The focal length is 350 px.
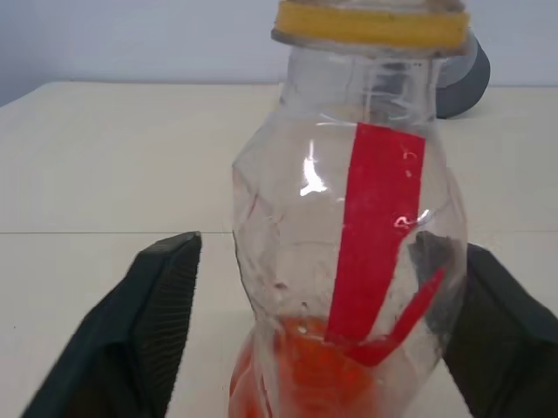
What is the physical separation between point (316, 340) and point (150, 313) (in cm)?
4.1

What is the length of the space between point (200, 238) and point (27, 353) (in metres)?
0.146

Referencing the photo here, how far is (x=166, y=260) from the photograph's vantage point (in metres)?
0.075

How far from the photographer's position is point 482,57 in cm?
38.5

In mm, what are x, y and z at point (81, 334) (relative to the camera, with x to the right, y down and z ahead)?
(-34, 22, 59)

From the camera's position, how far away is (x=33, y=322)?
0.620 feet

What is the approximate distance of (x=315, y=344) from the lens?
85mm

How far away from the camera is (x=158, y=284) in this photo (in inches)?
2.72

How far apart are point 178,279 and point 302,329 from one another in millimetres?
33

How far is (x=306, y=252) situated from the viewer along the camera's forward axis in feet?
0.296

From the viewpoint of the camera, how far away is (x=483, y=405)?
71 millimetres

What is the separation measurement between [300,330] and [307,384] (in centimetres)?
1.7

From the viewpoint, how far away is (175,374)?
7.9 cm

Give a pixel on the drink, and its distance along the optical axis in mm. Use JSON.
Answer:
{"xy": [306, 370], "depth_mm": 90}

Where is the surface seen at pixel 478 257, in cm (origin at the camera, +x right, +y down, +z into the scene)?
(4.5, 1.1, 7.8)
